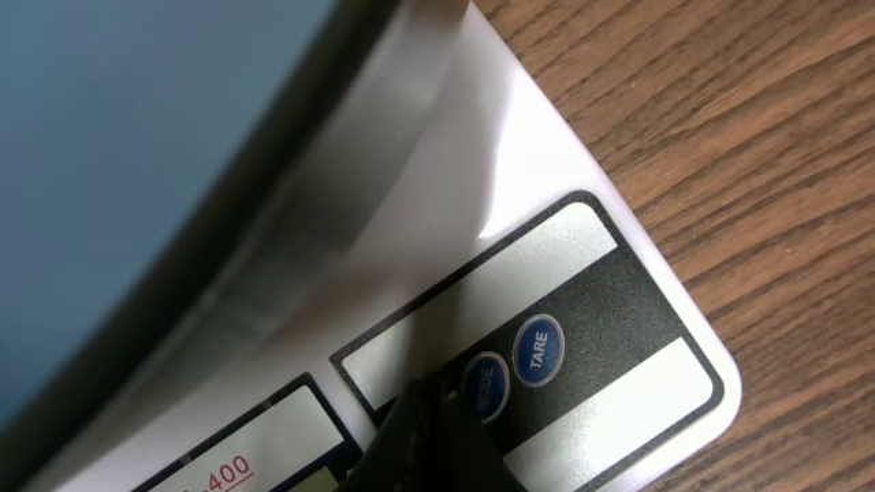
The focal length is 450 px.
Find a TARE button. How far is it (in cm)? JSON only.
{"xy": [537, 351], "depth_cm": 9.6}
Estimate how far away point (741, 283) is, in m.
0.11
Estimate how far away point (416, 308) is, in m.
0.10
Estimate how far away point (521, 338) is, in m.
0.10
